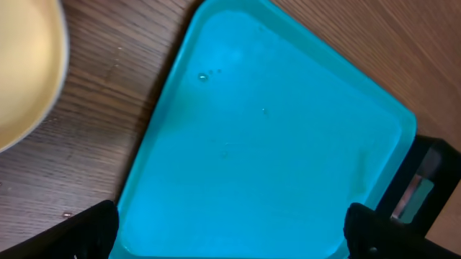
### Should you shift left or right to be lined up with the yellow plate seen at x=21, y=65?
Left.

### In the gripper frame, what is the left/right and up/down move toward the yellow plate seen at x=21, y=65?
Left by 5.7 inches and up by 1.7 inches.

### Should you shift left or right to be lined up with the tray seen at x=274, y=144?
Right.

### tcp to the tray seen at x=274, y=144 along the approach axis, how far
6.9 inches.

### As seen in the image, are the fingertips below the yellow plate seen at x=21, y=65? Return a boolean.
True.

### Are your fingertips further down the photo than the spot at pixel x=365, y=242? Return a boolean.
False.

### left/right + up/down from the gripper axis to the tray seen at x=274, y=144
Right by 2.0 inches and down by 2.6 inches.

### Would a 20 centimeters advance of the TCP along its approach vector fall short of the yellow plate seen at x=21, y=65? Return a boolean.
False

